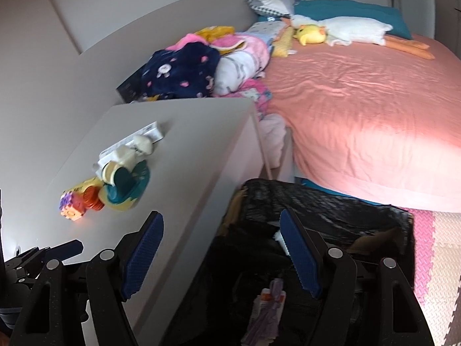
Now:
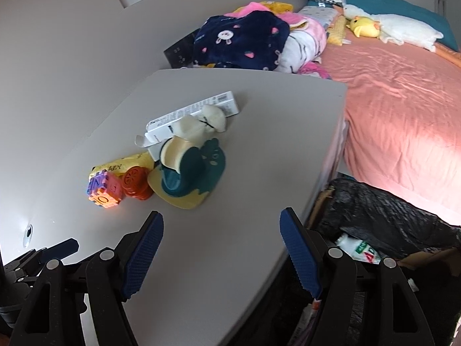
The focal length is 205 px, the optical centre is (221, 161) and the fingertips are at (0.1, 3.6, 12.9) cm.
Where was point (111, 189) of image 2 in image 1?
[76, 204]
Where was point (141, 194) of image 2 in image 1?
[95, 206]
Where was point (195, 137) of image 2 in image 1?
[128, 161]
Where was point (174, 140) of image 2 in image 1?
[110, 163]
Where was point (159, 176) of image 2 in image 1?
[105, 191]
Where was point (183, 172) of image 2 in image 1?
[119, 186]
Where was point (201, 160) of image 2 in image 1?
[132, 177]
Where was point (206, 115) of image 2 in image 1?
[136, 143]
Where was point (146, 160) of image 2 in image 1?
[98, 181]
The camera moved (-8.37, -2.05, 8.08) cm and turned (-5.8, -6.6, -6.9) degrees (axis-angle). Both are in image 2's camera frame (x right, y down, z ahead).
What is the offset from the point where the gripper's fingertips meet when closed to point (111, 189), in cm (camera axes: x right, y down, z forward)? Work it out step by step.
Same point in image 1: (76, 204)
Lens distortion: too large to triangulate
Depth by eye ≈ 25.2 cm
Right of the camera ≈ -15.3 cm
Down from the camera ≈ 3.9 cm
Offset = (right, down, depth) - fingertips = (-15.3, 3.9, 25.2) - (0.1, 3.6, 12.9) = (-15.4, 0.3, 12.3) cm
If I closed now, would that point be between the fingertips? no
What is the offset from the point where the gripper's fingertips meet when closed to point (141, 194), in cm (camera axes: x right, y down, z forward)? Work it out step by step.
Same point in image 1: (95, 206)
Lens distortion: too large to triangulate
Depth by eye ≈ 23.5 cm
Right of the camera ≈ -9.9 cm
Down from the camera ≈ 4.1 cm
Offset = (right, down, depth) - fingertips = (-9.9, 4.1, 23.5) - (0.1, 3.6, 12.9) = (-10.0, 0.5, 10.6) cm
If I closed now, would that point be between the fingertips? no
